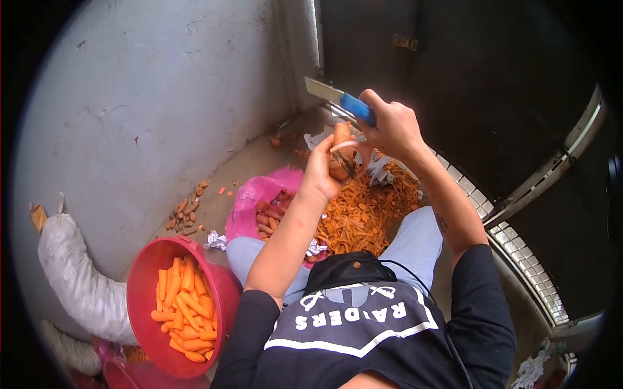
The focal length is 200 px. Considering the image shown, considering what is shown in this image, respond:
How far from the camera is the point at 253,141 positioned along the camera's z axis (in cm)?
137.8

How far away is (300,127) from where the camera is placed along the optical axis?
1.47 metres

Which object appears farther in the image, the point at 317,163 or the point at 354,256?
the point at 354,256

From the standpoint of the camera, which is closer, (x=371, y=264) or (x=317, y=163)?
(x=317, y=163)

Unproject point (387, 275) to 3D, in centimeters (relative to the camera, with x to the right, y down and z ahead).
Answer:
(15.5, 16.4, 41.3)

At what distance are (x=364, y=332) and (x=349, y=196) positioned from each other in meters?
0.77

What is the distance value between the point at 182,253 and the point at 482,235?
0.86 metres

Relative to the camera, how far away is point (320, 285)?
0.42m

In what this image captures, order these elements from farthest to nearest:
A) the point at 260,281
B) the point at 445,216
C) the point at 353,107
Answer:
the point at 260,281
the point at 445,216
the point at 353,107

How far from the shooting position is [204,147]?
1.07 metres

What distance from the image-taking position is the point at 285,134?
4.547 feet

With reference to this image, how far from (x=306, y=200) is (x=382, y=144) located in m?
0.14

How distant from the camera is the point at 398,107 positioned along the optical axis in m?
0.24

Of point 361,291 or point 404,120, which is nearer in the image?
point 404,120

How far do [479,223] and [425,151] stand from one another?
168 mm

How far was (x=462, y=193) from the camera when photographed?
10.35 inches

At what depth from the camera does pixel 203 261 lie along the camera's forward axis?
44.6cm

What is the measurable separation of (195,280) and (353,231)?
2.304 ft

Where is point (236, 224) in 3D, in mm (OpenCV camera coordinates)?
(-327, 80, 743)

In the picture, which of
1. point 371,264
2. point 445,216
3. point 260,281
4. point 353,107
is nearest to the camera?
point 353,107

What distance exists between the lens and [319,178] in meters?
0.31

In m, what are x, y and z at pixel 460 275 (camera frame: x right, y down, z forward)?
(0.234, 0.119, 0.251)

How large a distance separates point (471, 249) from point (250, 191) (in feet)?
2.50
